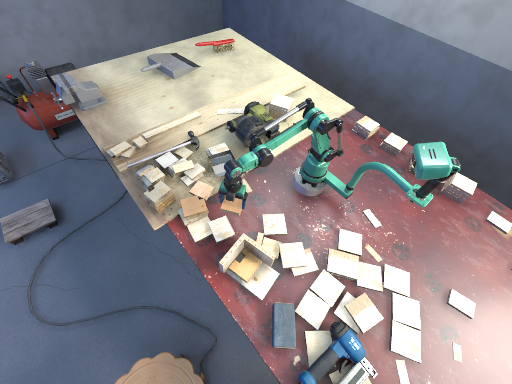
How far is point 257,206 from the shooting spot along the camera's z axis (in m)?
0.997

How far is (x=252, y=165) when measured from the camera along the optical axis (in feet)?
2.284

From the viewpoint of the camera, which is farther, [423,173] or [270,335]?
[270,335]

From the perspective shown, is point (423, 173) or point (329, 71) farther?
point (329, 71)

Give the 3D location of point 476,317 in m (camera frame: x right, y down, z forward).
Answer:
(0.739, 0.421, 0.811)

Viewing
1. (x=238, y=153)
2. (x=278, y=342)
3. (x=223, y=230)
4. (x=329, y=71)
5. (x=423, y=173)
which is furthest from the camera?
(x=329, y=71)

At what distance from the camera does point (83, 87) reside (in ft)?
3.981

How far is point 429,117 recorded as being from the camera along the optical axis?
1930mm

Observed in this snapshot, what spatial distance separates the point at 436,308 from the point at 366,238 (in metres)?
0.305

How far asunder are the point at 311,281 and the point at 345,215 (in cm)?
32.3

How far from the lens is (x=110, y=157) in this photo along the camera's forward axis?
1.054 meters

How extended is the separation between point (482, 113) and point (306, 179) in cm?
159.1

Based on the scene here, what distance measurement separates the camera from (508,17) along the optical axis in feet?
4.496

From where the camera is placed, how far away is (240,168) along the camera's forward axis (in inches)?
26.30

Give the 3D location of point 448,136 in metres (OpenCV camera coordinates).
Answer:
(1.508, -0.435, 1.895)

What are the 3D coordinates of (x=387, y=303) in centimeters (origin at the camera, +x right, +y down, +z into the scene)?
(44.3, 37.6, 81.6)

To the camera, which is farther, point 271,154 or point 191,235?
point 191,235

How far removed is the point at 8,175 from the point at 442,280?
2682 millimetres

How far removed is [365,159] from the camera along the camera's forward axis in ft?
3.931

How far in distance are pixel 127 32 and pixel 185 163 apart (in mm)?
2505

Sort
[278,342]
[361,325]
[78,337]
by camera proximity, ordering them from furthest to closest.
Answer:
[78,337], [361,325], [278,342]

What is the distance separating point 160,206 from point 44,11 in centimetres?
250.0

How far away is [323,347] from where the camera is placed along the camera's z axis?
2.362 feet
